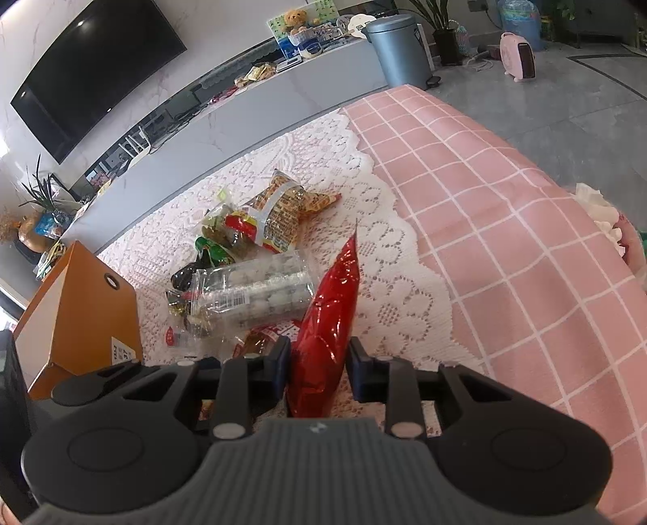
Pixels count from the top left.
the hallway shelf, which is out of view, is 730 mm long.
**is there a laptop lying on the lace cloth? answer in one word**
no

**distance from camera to the red foil snack bag at (329,299)? Measure in mm. Digits only.**
138

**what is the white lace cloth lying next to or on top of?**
the pink checked cloth

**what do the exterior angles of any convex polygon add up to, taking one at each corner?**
they always add up to 360 degrees.

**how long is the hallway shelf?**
730 mm

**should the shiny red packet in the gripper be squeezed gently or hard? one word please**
gently

